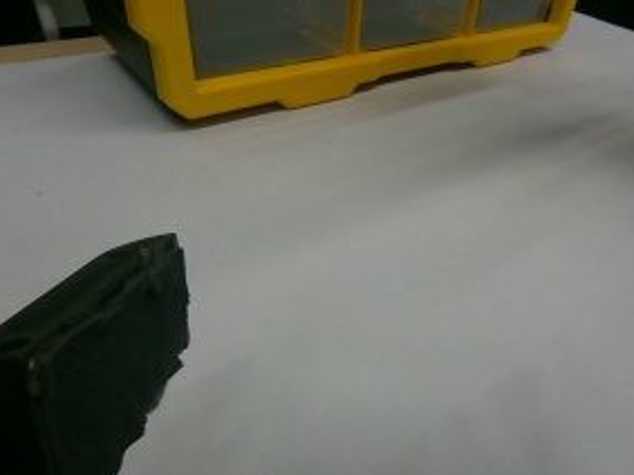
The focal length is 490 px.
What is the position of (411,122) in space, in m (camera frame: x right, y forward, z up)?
(0.064, 0.323, 0.078)

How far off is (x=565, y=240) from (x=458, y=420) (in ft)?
0.406

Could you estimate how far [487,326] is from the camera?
19.0cm

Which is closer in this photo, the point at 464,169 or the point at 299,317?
the point at 299,317

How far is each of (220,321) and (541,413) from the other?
12.0 cm

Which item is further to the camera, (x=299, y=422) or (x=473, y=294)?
(x=473, y=294)

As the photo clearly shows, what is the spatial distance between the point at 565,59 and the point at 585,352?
1.197 ft

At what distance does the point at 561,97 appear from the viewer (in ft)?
1.216

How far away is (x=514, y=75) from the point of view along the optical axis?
1.317ft

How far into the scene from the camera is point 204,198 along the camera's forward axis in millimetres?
248

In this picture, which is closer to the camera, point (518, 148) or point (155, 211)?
point (155, 211)

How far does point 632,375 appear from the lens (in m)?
0.172

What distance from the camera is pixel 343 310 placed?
0.194 m

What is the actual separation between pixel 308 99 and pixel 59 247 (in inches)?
7.09

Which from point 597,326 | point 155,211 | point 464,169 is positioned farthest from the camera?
point 464,169

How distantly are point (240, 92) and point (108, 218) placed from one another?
4.53 inches

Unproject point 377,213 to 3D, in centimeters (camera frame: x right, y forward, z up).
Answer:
(3.1, 24.4, 1.2)

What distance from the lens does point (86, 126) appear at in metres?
0.295

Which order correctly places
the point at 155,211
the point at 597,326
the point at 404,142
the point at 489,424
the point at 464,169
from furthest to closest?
1. the point at 404,142
2. the point at 464,169
3. the point at 155,211
4. the point at 597,326
5. the point at 489,424

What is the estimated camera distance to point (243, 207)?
0.801ft

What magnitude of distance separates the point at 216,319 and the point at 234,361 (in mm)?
21

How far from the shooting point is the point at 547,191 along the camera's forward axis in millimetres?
267

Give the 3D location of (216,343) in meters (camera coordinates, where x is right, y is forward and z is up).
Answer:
(-0.036, 0.180, -0.038)
